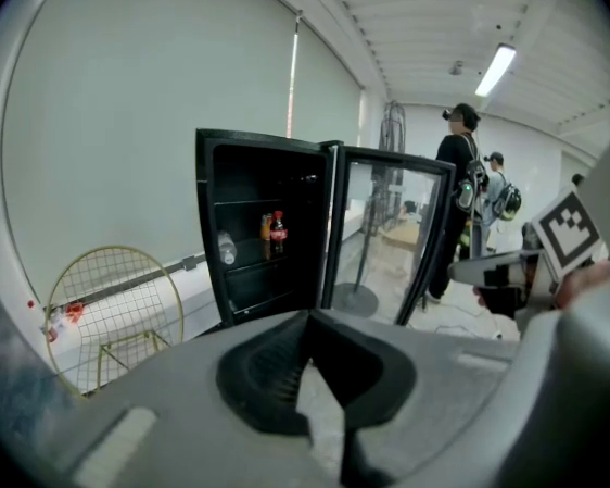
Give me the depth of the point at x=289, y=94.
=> Approximately 99.7 centimetres.
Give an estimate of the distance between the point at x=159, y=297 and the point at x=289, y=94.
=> Approximately 161.3 centimetres.
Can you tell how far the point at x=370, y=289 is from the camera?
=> Approximately 65.5 centimetres.
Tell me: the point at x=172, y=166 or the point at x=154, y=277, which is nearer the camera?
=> The point at x=172, y=166.
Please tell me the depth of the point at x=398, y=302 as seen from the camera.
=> Approximately 62.6 centimetres.
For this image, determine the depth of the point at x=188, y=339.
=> Approximately 75.0 centimetres.
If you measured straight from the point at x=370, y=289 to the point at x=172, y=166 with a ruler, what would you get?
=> Approximately 109.1 centimetres.
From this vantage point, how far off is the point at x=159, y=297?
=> Approximately 66.4 centimetres.
